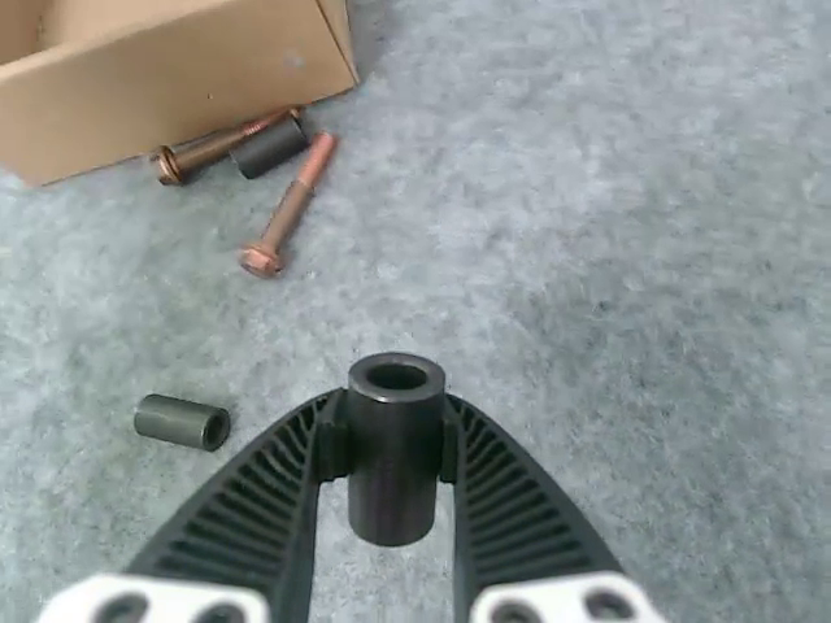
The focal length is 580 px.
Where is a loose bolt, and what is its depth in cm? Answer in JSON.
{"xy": [290, 204], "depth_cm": 26.5}
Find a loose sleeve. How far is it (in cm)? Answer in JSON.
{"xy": [181, 421], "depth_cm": 23.6}
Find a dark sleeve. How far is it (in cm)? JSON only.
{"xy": [392, 454], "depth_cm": 11.8}
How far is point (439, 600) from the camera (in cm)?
20.5
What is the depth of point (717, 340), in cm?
21.5
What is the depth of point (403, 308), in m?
0.246
